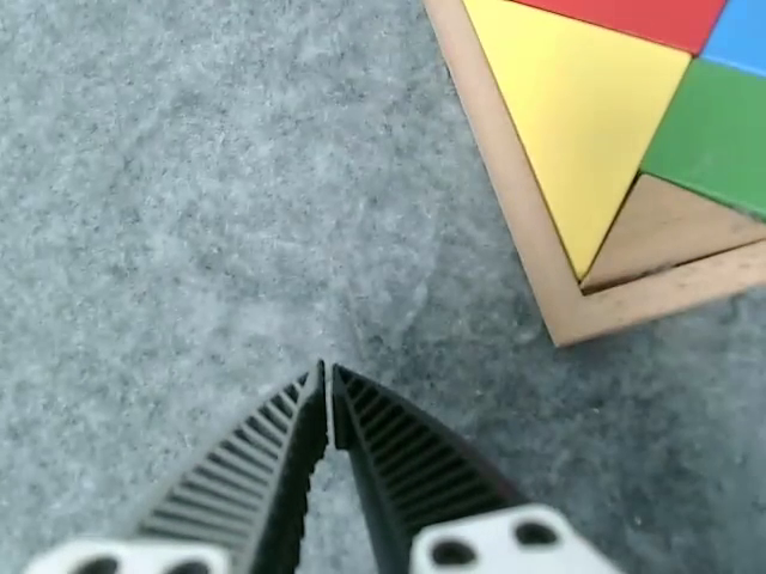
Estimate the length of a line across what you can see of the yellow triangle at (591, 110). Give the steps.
True size ≈ 4.5 cm
Edges: (521, 139), (683, 73)
Size in pixels = sqrt((683 - 521)^2 + (139 - 73)^2) = 175 px
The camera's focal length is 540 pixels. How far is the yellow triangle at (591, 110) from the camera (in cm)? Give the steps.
Distance = focal length * true size / size in pixels = 540 * 4.5 / 175 = 13.9 cm
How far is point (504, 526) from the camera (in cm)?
7.4
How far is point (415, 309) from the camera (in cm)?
15.2
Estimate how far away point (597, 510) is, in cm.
13.1
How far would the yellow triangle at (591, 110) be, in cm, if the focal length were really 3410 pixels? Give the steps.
Distance = focal length * true size / size in pixels = 3410 * 4.5 / 175 = 87.7 cm
